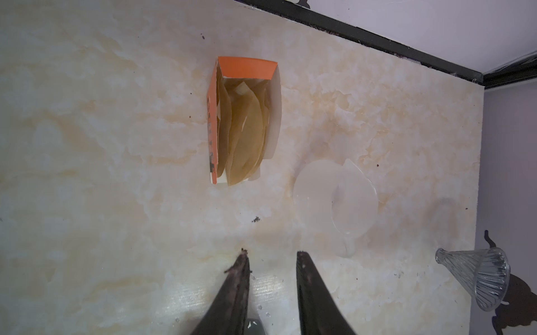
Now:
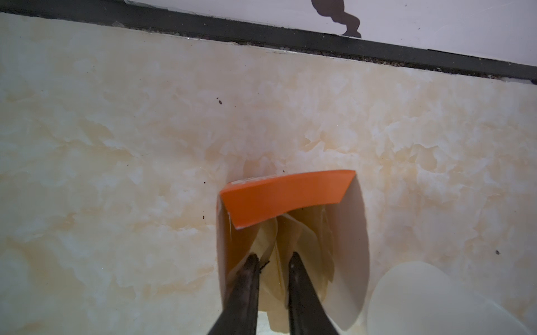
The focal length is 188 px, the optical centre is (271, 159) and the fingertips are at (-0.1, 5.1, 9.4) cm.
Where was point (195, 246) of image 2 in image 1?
[183, 135]
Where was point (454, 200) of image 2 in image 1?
[356, 130]
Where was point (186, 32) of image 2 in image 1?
out of view
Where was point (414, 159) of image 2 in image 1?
[334, 100]
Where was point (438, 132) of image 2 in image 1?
[352, 84]
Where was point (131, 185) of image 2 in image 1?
[136, 87]
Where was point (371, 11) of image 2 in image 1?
out of view
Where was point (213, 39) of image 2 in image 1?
out of view
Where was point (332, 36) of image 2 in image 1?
[289, 4]
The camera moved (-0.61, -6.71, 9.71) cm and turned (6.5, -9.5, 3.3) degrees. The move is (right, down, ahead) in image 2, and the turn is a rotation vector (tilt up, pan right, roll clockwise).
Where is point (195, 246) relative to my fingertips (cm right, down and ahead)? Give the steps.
Same point in image 1: (183, 135)
Lens distortion: small, but non-square pixels can throw off triangulation
Estimated depth: about 16.5 cm
Right of the camera: about -6.7 cm
Down from the camera: about 7.2 cm
From the fingertips = (right, down, depth) - fingertips = (-6.7, 7.2, 16.5) - (-0.1, 5.1, 9.4) = (-6.6, 2.1, 7.1) cm
Between the fingers? no
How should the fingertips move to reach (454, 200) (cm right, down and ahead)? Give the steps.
Same point in image 1: (356, 130)
Lens distortion: small
Without the rotation = (356, 130) rotated by (-6.5, 9.5, -3.3) degrees = (394, 144)
Disparity in x = 394 - 454 = -60 px
Pixels from centre = 394 - 271 = 123 px
Depth = (focal length * move right - pixels from centre * move ahead) / disparity = (188 * (-0.61) - 123 * 9.71) / (-60) = (-114.68 - 1194.33) / (-60) = -1309.01 / (-60) = 21.8 cm
Right of the camera: about 21.3 cm
Down from the camera: about 4.5 cm
From the fingertips = (right, down, depth) - fingertips = (21.3, 4.5, 21.8) - (-0.1, 5.1, 9.4) = (21.4, -0.6, 12.4) cm
Between the fingers? no
